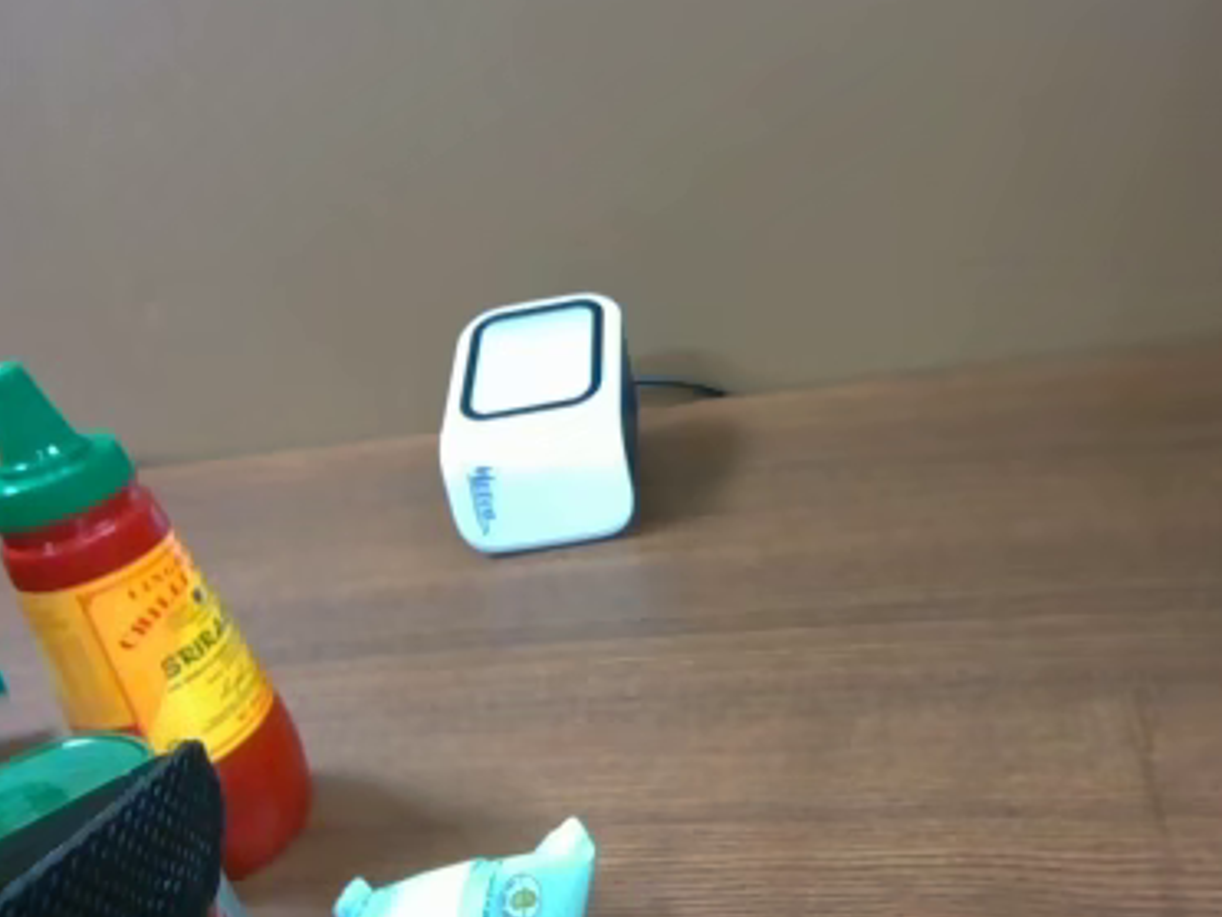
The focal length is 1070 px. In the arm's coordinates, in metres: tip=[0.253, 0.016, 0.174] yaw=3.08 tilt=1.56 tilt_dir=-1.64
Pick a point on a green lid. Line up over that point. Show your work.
Green lid: at (64, 468)
Where the gripper would land: below the image
Gap right in the image ≈ -0.201 m
Gap up in the image ≈ 0.196 m
Image right, in the arm's axes = (cos(yaw), sin(yaw)) = (cos(3.08), sin(3.08)) = (-0.998, 0.062)
Image up, in the arm's axes = (-sin(yaw), cos(yaw)) = (-0.062, -0.998)
Move = gap right * image right + gap up * image up = -0.201 * (-0.998, 0.062) + 0.196 * (-0.062, -0.998) = (0.188, -0.208) m
Goal = tip + move = (0.253, 0.016) + (0.188, -0.208) = (0.441, -0.192) m
Length of the move = sqrt(0.188^2 + (-0.208)^2) = 0.280 m
Lined up before moving (within 0.02 m)? 0.280 >= 0.02, so no
